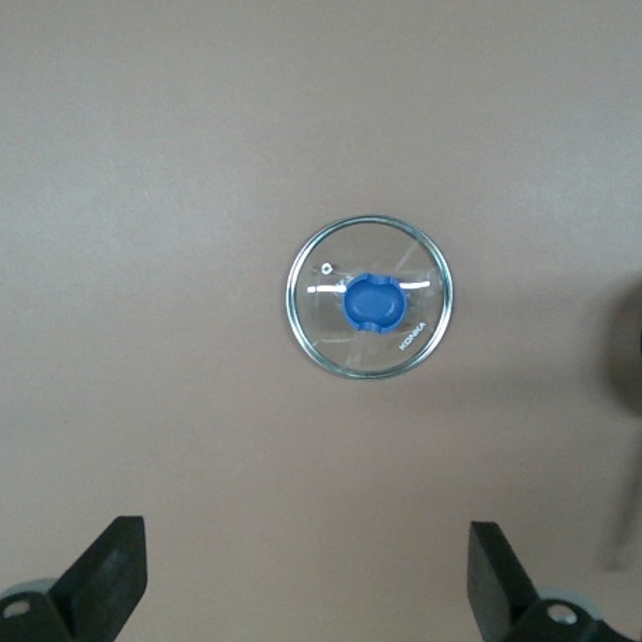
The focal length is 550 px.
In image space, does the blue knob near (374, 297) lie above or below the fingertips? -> In the shot, the blue knob near (374, 297) is above the fingertips.
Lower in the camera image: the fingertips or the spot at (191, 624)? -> The spot at (191, 624) is lower in the camera image.
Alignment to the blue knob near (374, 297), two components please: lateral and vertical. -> Jog 1.6 inches right and 3.0 inches up.
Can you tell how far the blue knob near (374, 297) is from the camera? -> It's 20.4 inches away.
